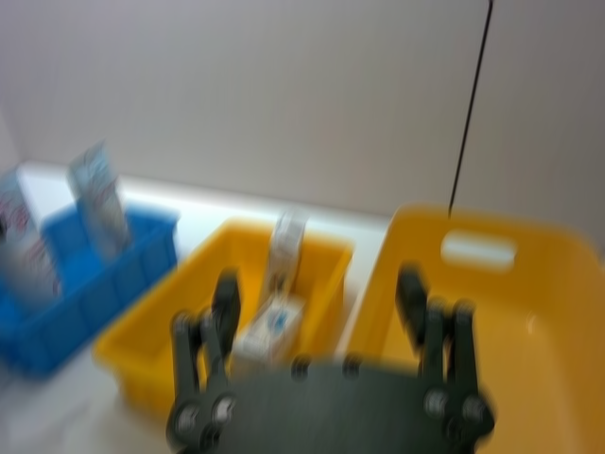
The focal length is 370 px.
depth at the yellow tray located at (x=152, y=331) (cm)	38.4
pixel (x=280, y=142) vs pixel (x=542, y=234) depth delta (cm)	22.3
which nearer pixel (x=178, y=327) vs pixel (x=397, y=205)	pixel (x=178, y=327)
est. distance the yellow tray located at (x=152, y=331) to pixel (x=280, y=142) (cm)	37.0
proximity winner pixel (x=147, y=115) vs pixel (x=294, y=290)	pixel (x=294, y=290)
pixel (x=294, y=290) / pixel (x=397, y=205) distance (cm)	25.0
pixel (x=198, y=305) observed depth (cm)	45.6
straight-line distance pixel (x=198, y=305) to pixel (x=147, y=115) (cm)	41.1
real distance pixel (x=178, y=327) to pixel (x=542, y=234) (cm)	40.7
